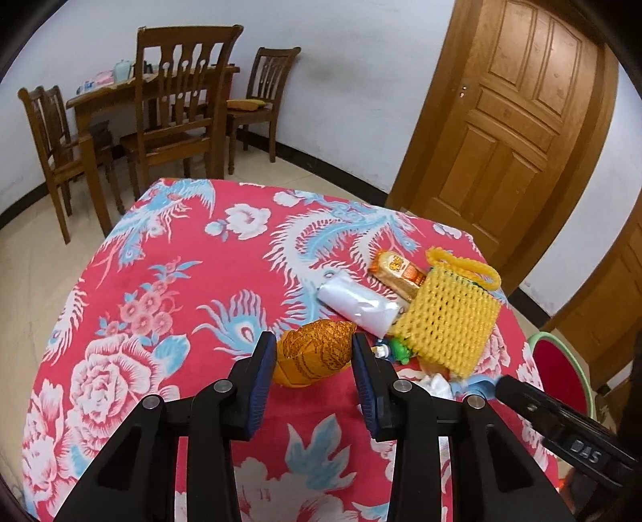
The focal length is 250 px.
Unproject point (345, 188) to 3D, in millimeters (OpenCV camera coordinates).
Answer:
(204, -594, 1619)

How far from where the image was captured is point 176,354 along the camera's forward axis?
16.6 cm

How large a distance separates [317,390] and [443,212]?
161.3 centimetres

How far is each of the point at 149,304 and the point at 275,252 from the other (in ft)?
0.469

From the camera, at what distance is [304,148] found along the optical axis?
1.654m

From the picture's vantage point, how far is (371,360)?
9.0 centimetres

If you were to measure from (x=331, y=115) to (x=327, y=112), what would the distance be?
0.119 feet

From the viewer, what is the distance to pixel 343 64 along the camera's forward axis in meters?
1.123

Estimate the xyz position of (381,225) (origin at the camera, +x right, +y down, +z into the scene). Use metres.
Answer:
(0.097, -0.073, 0.355)

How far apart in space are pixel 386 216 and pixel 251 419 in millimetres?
364

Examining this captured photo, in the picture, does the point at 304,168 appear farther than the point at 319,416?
Yes

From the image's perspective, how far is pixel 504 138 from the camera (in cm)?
94.8

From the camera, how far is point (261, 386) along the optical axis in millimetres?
82

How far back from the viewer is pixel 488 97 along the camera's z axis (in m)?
0.875

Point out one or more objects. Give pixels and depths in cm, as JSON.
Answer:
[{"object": "white bag", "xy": [357, 301], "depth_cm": 21.0}, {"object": "orange snack packet", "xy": [397, 273], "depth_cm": 25.3}, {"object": "red flowered worktop", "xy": [160, 281], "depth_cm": 20.8}, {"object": "crumpled orange wrapper", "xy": [315, 353], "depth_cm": 12.0}]

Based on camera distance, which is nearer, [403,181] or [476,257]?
[476,257]

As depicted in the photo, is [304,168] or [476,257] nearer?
[476,257]

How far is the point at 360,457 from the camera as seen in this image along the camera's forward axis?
14.1 cm
